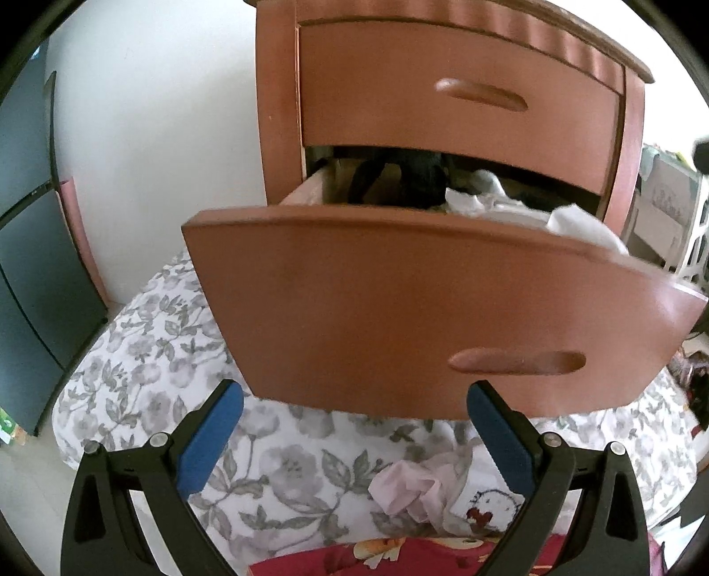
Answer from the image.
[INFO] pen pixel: not in view
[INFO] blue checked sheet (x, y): can't see any blue checked sheet
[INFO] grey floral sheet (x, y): (146, 355)
